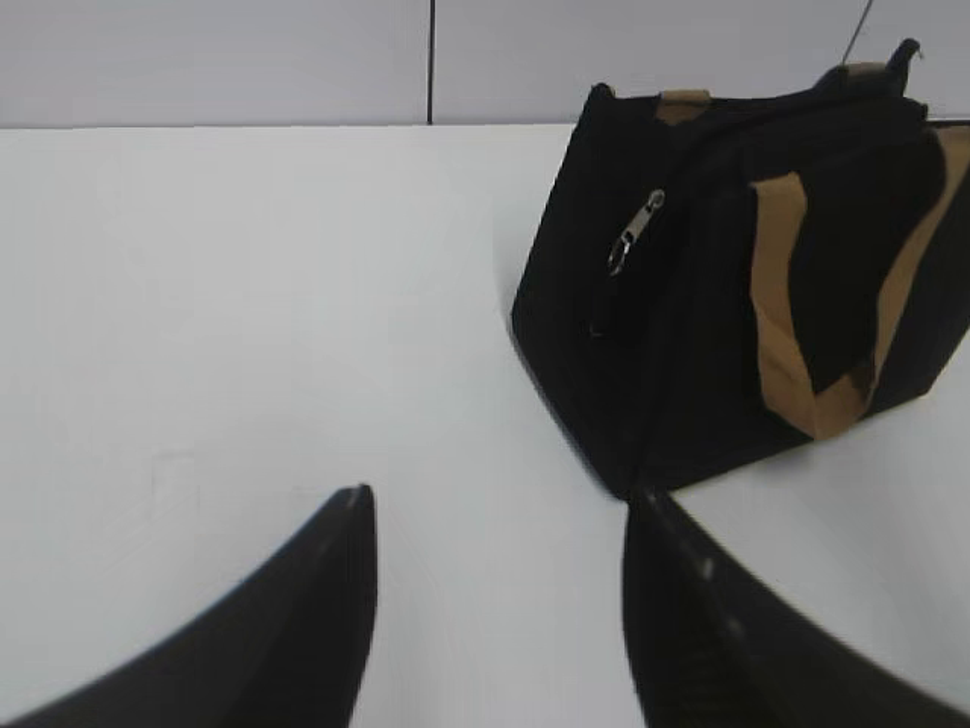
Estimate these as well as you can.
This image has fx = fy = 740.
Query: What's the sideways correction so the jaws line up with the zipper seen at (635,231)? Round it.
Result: 0.06m to the right to line up with the zipper seen at (635,231).
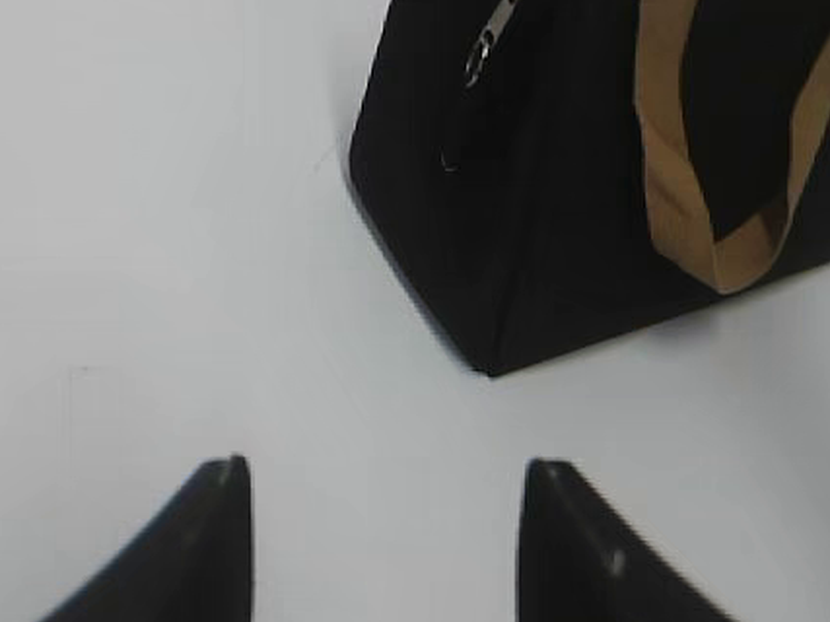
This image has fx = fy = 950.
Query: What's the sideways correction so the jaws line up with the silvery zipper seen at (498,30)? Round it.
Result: 0.04m to the right to line up with the silvery zipper seen at (498,30).
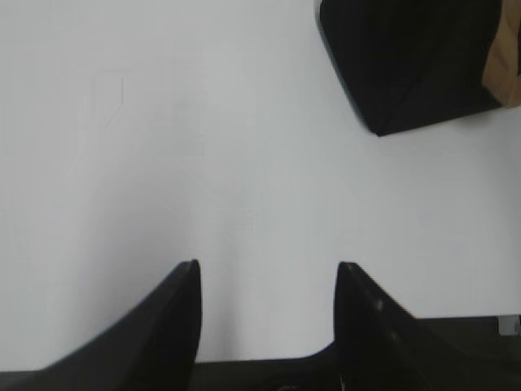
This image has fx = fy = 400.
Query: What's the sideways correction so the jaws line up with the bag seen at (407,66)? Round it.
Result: 0.10m to the right to line up with the bag seen at (407,66).
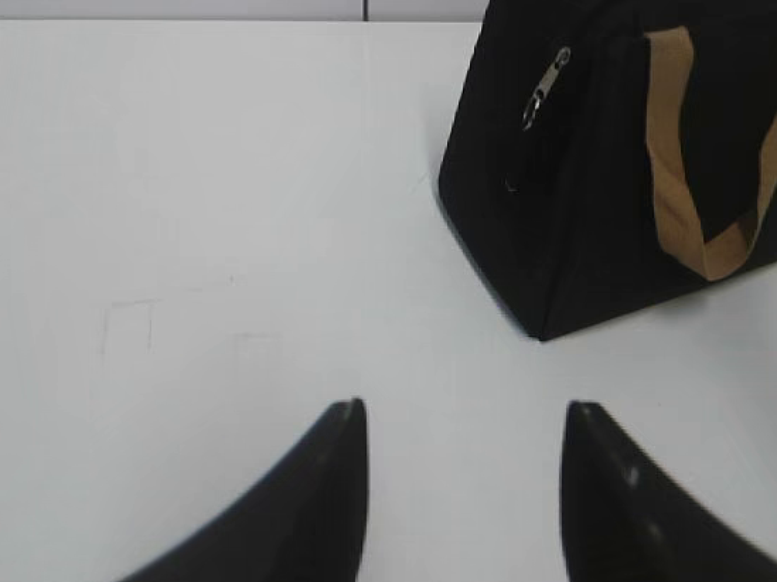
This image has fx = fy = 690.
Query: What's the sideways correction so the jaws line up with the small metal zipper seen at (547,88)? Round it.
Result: 0.04m to the right to line up with the small metal zipper seen at (547,88).
